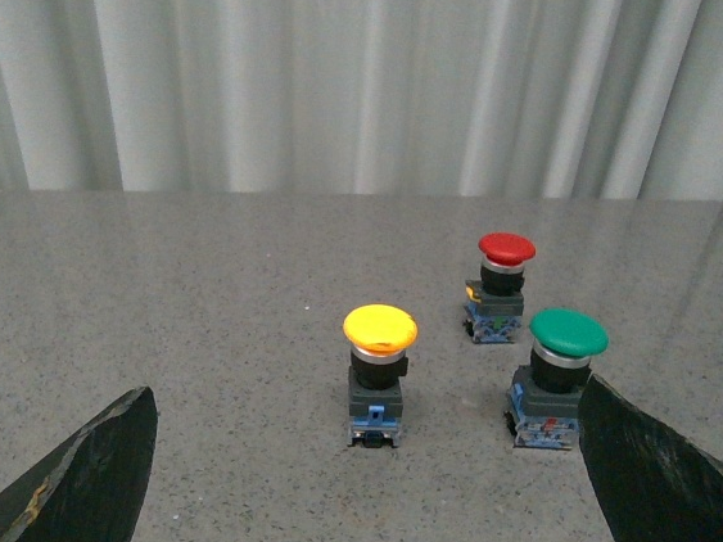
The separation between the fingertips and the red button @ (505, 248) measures 28.4cm.
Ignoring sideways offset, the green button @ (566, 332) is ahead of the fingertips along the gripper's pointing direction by 14.0cm.
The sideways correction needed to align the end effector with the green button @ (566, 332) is 12.3cm to the right.
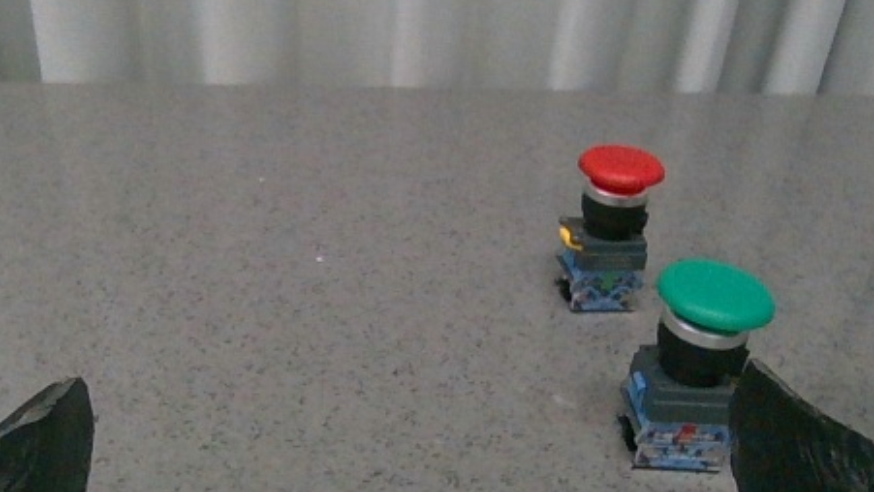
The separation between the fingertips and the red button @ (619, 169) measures 28.2cm.
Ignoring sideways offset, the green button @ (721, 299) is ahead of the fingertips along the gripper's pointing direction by 13.7cm.
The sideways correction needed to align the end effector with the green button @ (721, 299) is 12.5cm to the right.
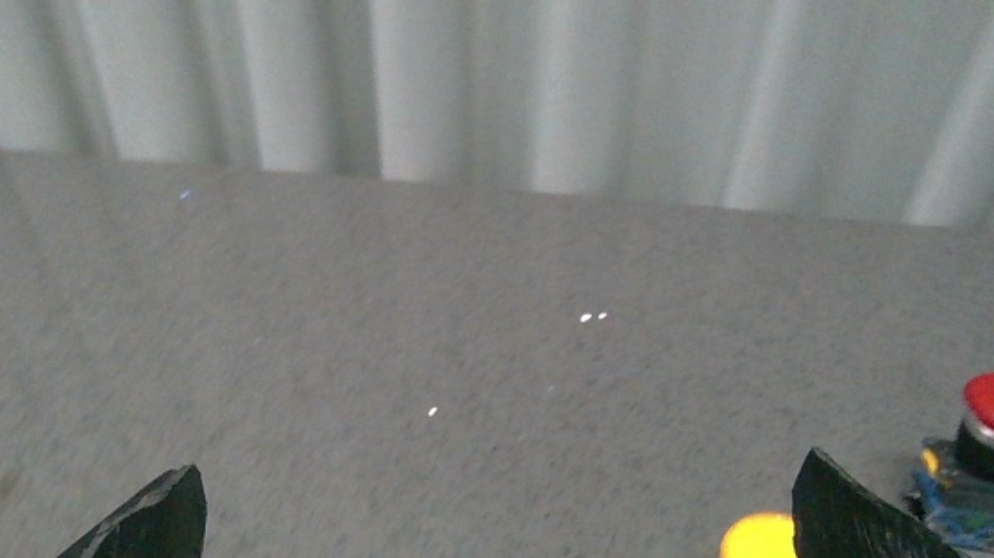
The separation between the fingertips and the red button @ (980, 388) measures 28.5cm.
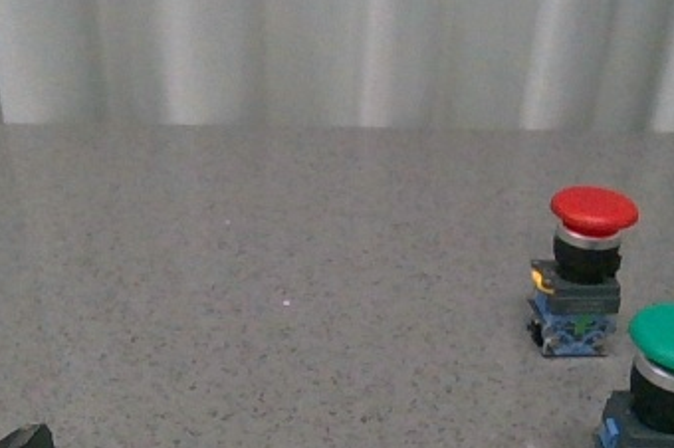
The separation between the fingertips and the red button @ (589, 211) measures 28.2cm.
